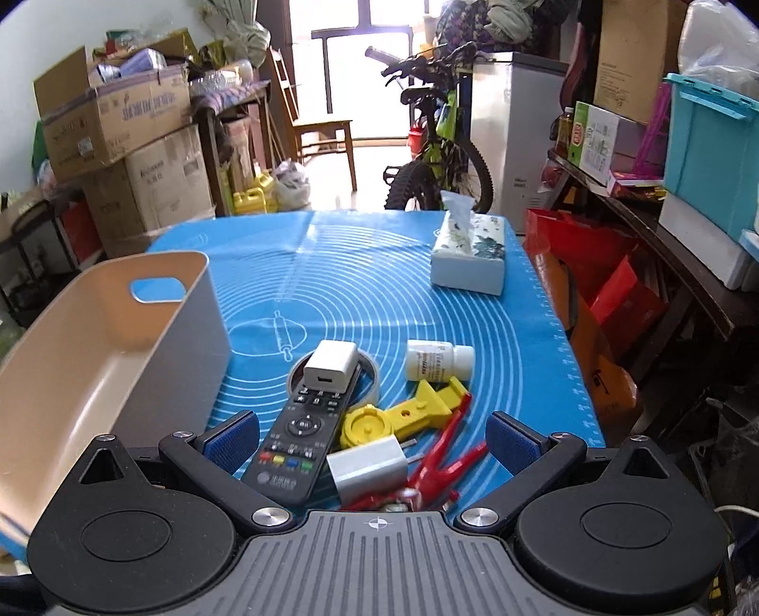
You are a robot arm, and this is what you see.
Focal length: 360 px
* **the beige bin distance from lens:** 13 in
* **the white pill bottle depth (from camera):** 12 in
